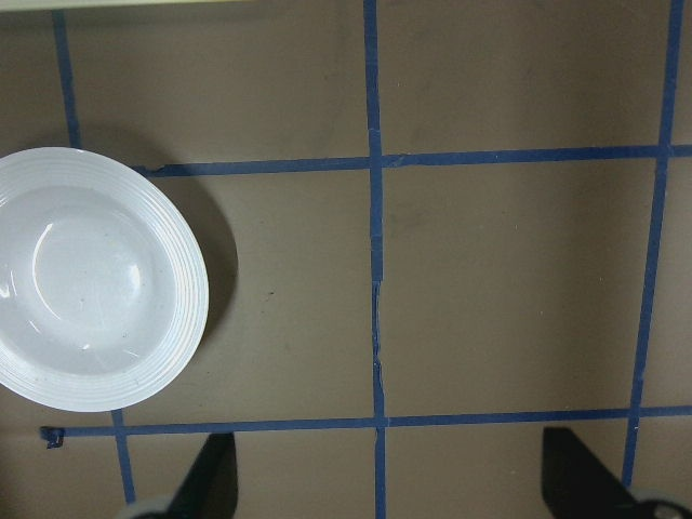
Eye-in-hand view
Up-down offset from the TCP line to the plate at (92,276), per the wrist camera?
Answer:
up by 0.7 inches
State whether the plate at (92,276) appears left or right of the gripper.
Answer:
left
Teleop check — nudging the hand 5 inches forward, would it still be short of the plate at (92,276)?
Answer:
yes
